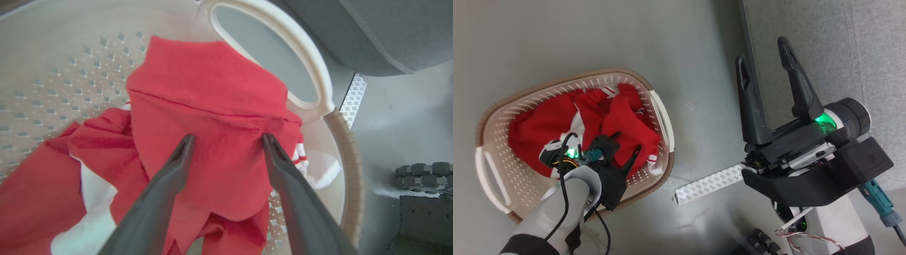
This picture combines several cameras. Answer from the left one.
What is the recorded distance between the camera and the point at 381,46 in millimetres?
226

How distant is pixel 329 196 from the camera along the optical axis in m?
0.113

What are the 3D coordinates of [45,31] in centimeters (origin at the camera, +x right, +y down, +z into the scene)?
(-19.7, -11.4, 17.3)

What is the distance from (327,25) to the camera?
0.809 feet

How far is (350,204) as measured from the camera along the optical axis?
10.2 centimetres

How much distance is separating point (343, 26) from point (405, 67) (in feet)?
0.377

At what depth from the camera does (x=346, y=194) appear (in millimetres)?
105

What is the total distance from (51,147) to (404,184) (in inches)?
18.85

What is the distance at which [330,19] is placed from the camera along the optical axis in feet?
0.783

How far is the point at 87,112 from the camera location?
0.162m

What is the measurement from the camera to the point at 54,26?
0.176 m

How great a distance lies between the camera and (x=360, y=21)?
21.9cm

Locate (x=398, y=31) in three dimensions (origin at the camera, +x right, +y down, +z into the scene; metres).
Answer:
(0.218, -0.133, 0.205)

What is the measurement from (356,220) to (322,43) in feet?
0.935

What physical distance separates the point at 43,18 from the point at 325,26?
362 mm

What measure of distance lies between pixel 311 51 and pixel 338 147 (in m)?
0.061

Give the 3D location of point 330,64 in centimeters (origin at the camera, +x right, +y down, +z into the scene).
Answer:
(19.5, -13.4, 31.8)

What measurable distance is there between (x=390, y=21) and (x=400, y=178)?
257 millimetres

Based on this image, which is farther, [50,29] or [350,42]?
[350,42]
